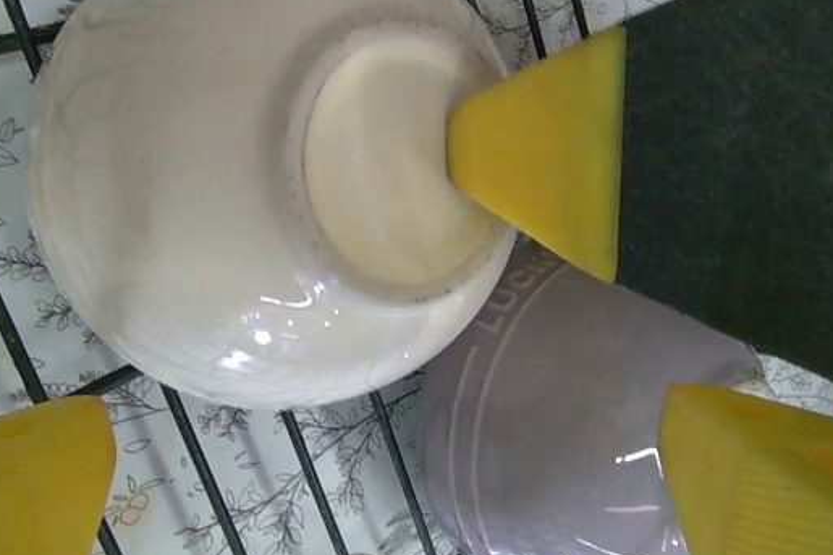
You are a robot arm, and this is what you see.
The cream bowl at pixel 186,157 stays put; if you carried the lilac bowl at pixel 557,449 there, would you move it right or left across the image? Left.
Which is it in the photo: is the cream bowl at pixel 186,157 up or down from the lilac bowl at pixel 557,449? Up.
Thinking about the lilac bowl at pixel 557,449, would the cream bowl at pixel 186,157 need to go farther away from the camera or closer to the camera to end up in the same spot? Farther.
